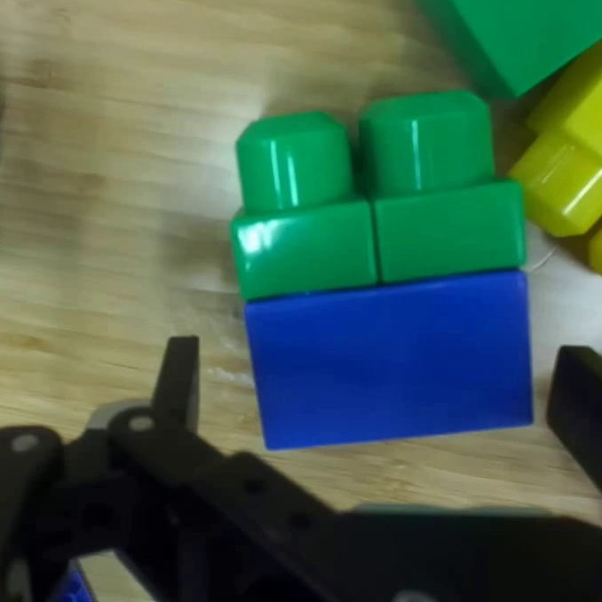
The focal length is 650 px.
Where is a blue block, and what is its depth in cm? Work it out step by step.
Pixel: (387, 363)
Edge pixels: (255, 377), (528, 346)
Apparent size = sqrt((528 - 255)^2 + (377 - 346)^2) = 275 px
True size ≈ 6.5 cm
Distance = focal length * true size / apparent size = 650 * 6.5 / 275 = 15.4 cm
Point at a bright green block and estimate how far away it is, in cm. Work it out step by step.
Pixel: (450, 232)
Edge pixels: (377, 239), (523, 222)
Apparent size = sqrt((523 - 377)^2 + (239 - 222)^2) = 147 px
True size ≈ 3.3 cm
Distance = focal length * true size / apparent size = 650 * 3.3 / 147 = 14.6 cm
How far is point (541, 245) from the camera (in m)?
0.204
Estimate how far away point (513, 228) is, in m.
0.148
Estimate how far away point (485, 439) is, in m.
0.224
